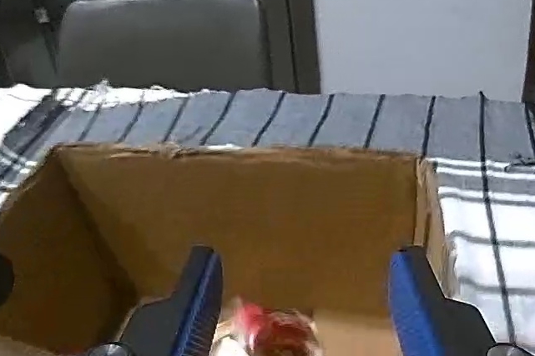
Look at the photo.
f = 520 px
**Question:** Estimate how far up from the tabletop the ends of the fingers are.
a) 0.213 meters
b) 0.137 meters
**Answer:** a) 0.213 meters

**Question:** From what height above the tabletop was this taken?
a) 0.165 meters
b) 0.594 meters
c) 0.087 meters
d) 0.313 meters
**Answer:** d) 0.313 meters

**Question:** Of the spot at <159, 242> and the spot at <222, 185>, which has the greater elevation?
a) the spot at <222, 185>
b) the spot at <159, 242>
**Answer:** a) the spot at <222, 185>

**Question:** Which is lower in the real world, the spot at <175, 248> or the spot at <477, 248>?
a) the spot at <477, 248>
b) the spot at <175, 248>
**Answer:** a) the spot at <477, 248>

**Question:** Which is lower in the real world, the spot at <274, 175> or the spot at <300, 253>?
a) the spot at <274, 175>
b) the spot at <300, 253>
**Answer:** b) the spot at <300, 253>

